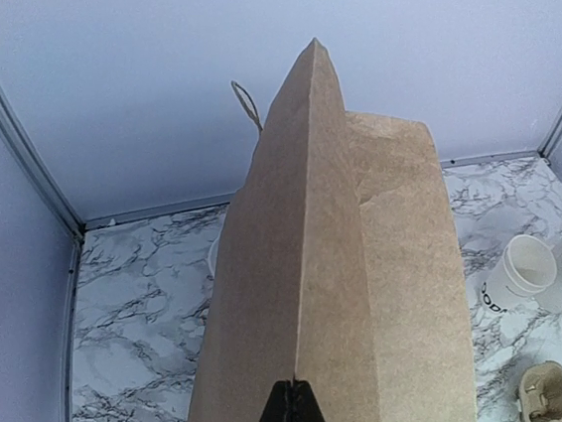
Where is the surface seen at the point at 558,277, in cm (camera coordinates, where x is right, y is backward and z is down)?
(45.1, -40.8, 10.5)

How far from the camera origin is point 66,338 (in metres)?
0.461

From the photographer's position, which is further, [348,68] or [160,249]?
[160,249]

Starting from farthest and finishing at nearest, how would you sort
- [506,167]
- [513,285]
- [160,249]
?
[506,167] > [160,249] > [513,285]

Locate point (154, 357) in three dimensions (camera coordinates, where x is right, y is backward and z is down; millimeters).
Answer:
(-189, -441, 216)

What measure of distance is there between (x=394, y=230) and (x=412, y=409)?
9.1cm

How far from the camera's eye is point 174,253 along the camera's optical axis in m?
0.560

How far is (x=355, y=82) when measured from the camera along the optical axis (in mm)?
524

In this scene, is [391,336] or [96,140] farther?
[96,140]

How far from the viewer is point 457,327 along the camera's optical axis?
14.8 cm

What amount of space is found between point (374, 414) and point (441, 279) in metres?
0.076

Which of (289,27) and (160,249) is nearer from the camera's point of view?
(289,27)

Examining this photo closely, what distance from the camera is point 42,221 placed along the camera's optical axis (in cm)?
51.0

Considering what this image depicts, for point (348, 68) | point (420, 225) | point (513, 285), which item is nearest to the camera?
point (420, 225)

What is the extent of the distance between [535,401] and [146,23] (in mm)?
792

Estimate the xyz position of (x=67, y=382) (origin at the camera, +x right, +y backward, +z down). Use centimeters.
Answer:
(-34.3, -41.0, 26.9)

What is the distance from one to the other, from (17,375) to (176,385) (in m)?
0.241

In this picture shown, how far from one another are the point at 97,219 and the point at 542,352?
867 millimetres

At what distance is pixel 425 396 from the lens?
0.135m

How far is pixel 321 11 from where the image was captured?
42.2cm

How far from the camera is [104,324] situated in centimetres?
47.4

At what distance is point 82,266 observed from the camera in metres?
0.546

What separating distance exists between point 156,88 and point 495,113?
0.689m
